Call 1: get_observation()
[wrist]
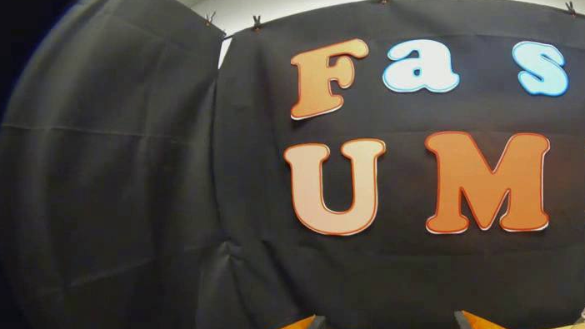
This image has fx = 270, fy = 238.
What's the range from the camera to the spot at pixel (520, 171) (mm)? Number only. 473
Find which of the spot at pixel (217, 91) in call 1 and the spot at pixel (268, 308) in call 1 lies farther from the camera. spot at pixel (217, 91) in call 1
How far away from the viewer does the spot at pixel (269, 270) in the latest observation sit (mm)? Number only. 814
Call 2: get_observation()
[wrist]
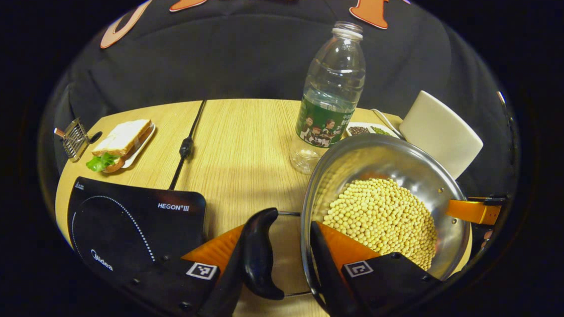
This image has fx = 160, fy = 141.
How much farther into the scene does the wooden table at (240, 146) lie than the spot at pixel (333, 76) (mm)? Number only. 136
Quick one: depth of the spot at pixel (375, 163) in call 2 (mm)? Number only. 198
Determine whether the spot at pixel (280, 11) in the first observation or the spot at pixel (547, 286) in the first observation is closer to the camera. spot at pixel (547, 286) in the first observation
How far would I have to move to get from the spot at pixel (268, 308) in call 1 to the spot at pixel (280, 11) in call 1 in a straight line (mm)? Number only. 1334
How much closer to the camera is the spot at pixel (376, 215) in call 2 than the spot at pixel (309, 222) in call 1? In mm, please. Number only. 585
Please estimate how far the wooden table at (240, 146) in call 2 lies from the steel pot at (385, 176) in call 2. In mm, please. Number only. 245
